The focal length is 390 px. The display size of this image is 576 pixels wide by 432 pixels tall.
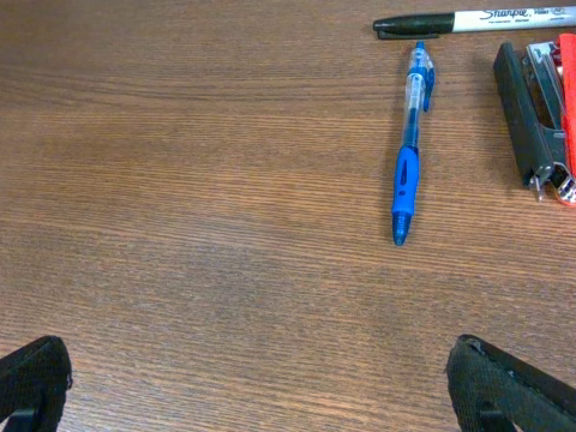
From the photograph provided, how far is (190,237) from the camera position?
0.220m

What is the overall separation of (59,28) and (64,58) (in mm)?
48

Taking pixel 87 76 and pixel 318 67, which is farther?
pixel 87 76

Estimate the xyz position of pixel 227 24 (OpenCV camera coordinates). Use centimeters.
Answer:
(-4.9, -15.3, 30.9)

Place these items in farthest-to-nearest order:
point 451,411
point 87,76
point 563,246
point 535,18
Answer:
1. point 87,76
2. point 535,18
3. point 563,246
4. point 451,411

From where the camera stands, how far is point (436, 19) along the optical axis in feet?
0.853

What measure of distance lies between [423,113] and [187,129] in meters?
0.150

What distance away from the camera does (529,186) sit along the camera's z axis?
0.674 feet

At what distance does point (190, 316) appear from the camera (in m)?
0.198

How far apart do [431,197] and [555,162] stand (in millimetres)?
56

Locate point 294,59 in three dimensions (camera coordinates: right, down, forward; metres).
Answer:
(0.004, -0.111, 0.277)

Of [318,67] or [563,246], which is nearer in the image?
[563,246]

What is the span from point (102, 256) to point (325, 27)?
0.732ft

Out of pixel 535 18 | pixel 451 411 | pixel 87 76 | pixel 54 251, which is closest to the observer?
pixel 451 411

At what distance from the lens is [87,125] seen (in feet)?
0.910

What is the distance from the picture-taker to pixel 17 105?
0.301 metres

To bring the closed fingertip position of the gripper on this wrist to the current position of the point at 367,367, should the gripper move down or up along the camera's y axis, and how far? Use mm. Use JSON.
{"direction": "down", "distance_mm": 34}

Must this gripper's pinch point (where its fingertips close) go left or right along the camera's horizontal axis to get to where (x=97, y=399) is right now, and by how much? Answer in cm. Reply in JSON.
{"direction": "left", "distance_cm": 8.7}

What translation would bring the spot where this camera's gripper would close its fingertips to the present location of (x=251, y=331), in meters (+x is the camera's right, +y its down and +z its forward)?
(-0.011, 0.023, 0.095)

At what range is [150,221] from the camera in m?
0.229

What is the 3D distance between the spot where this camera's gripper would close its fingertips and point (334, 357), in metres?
0.094

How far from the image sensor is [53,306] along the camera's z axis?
0.211 m

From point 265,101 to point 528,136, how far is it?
0.153m

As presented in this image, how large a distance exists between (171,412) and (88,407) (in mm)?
44

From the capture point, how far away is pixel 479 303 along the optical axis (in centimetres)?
18.3

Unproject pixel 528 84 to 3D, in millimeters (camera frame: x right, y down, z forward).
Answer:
(131, -72, 220)
